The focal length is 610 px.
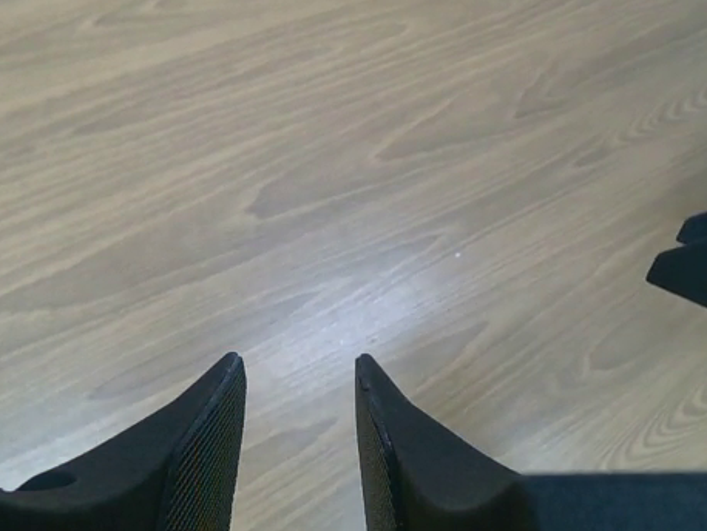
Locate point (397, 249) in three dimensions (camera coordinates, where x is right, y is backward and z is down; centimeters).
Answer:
(3.1, -44.0, -1.1)

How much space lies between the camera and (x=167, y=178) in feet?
1.327

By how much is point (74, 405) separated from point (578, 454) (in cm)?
34.2

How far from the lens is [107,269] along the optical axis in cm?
37.5

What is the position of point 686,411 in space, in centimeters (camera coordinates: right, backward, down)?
(25.6, -47.2, 11.3)

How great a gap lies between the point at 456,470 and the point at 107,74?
414 millimetres

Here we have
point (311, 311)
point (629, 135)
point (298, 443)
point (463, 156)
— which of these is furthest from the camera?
point (629, 135)

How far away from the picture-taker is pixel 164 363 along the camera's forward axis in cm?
36.8

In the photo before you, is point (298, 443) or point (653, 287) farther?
point (653, 287)

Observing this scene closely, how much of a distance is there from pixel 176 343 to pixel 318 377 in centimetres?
9.4

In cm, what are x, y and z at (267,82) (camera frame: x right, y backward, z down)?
(-6.4, -44.9, -13.5)

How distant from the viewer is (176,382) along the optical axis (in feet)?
1.205

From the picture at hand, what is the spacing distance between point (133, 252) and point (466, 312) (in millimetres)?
235

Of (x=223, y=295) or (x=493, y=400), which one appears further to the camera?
(x=493, y=400)

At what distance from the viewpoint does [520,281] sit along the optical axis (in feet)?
1.518

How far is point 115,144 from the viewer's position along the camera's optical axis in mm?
401

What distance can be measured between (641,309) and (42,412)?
1.440ft

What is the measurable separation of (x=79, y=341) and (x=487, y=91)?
0.367 m

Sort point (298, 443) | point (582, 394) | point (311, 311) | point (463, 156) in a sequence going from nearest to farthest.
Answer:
point (298, 443)
point (311, 311)
point (582, 394)
point (463, 156)

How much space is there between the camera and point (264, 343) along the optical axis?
0.391 metres

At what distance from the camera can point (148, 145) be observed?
0.407 meters

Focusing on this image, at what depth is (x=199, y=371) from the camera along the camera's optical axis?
1.225 feet
